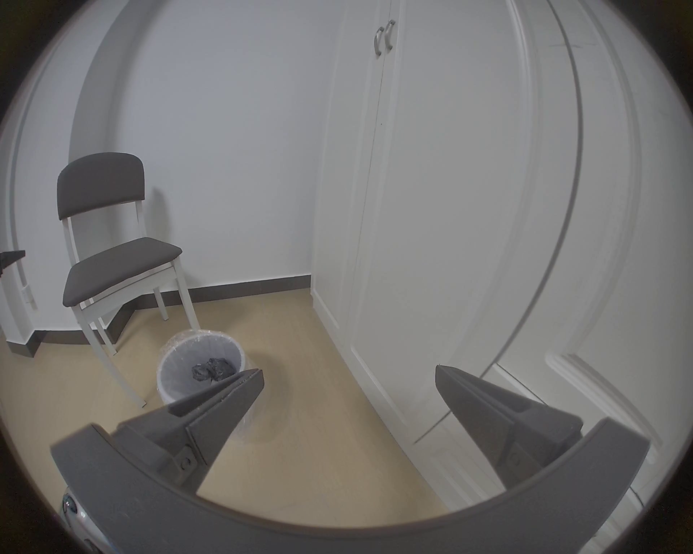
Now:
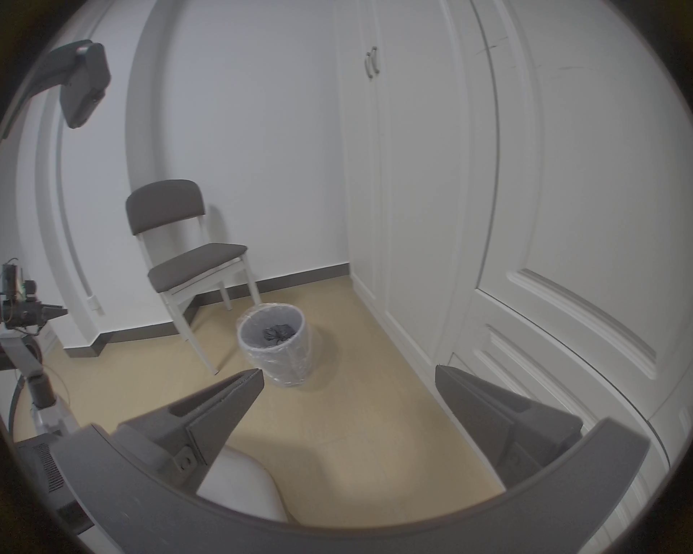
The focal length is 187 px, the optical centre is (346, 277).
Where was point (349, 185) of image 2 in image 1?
[321, 185]
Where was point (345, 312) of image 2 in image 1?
[301, 337]
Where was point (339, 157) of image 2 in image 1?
[315, 152]
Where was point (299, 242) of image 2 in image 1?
[254, 246]
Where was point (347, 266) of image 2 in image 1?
[308, 279]
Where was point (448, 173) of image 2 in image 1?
[482, 189]
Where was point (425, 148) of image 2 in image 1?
[447, 146]
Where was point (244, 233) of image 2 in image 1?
[189, 227]
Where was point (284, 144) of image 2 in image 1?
[253, 126]
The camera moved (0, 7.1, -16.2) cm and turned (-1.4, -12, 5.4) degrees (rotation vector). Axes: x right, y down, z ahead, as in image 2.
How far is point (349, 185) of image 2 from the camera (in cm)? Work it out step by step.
In image 1: (321, 185)
Lens distortion: too large to triangulate
Depth: about 85.0 cm
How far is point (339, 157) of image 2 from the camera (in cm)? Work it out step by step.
In image 1: (315, 152)
Lens distortion: too large to triangulate
Depth: about 100.0 cm
